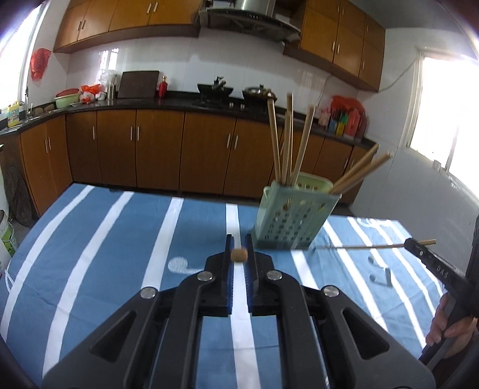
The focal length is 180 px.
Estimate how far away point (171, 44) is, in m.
1.287
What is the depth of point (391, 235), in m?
0.491
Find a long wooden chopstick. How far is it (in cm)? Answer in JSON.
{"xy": [278, 174], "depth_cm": 26.8}
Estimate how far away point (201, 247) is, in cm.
32.6
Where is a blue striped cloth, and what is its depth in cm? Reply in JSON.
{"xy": [100, 245], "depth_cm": 25.9}
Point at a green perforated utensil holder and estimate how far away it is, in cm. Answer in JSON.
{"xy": [292, 215], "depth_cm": 31.4}
